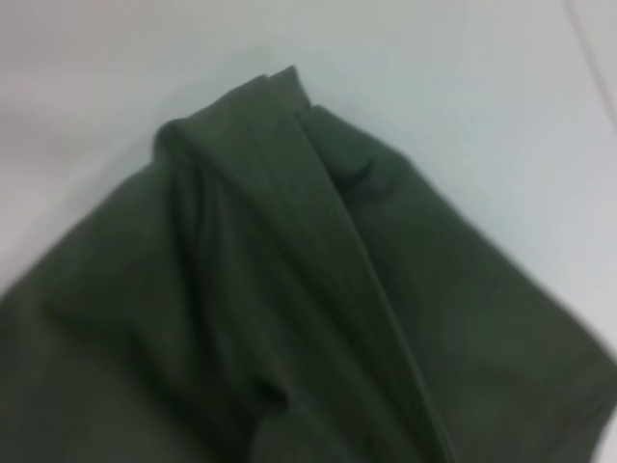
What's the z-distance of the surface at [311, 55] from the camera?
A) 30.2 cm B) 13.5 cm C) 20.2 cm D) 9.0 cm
A
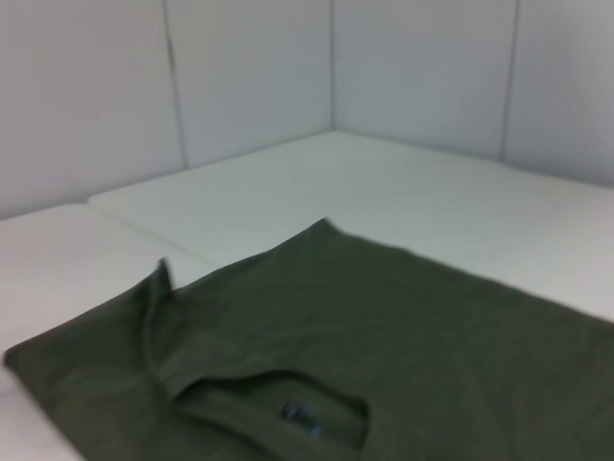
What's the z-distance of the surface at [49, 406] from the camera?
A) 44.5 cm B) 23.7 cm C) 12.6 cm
A
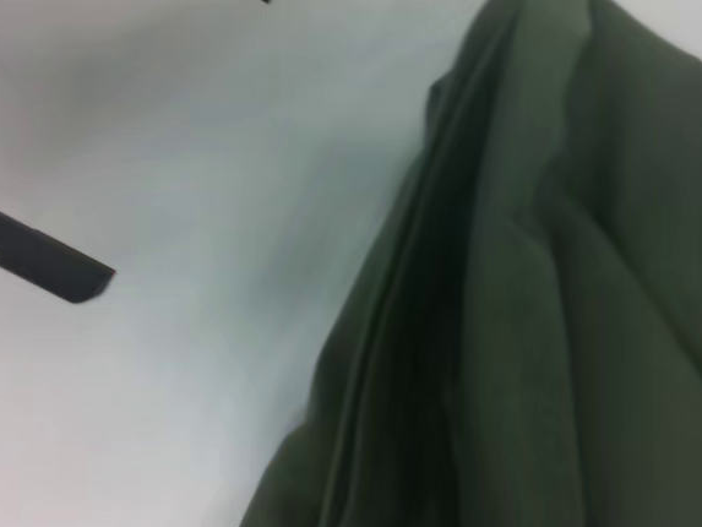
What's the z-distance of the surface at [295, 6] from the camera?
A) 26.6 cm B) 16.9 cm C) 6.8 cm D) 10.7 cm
A
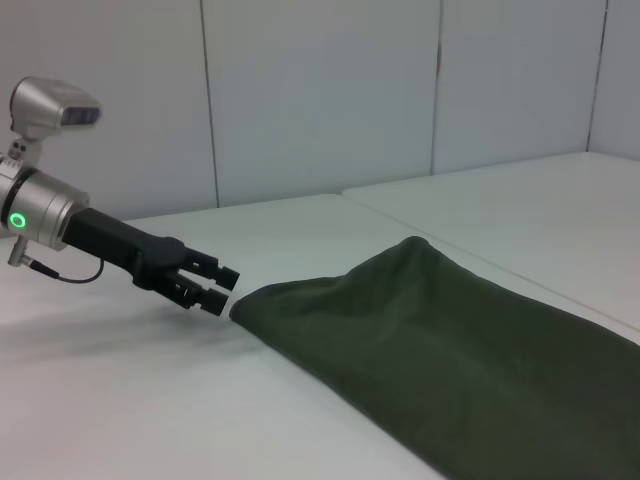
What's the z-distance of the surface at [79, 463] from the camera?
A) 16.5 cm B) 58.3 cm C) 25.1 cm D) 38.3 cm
D
